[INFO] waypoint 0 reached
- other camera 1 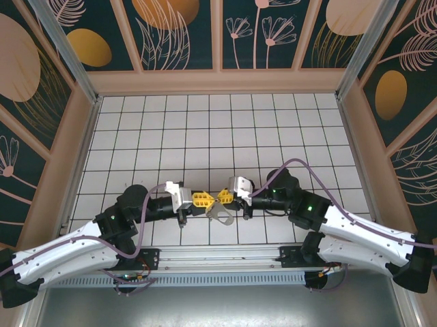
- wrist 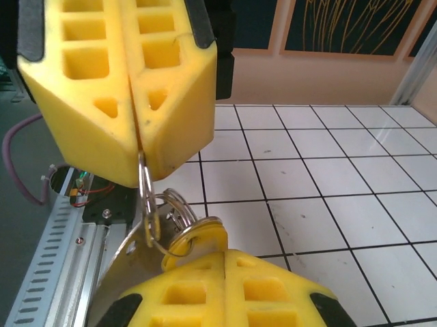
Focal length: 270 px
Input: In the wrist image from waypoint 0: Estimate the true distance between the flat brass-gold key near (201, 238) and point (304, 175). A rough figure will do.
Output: About 45 centimeters.
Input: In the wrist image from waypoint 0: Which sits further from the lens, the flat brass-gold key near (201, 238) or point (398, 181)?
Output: Point (398, 181).
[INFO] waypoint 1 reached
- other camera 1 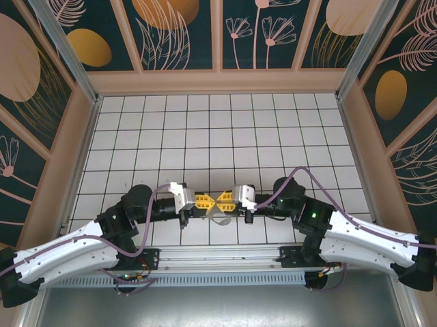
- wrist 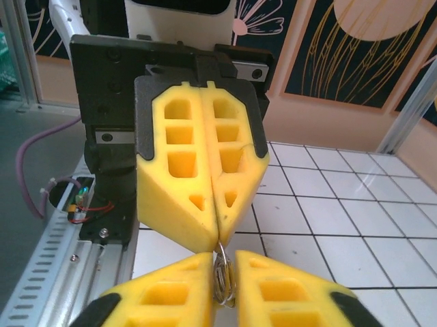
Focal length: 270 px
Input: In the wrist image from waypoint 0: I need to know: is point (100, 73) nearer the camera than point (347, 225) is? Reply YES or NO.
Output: YES.
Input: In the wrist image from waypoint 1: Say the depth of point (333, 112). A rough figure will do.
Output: About 77 centimeters.
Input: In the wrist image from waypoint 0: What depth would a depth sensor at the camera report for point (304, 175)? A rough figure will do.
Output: About 50 centimeters.
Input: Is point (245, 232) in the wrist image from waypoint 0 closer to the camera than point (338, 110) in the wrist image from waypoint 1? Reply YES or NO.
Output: YES.
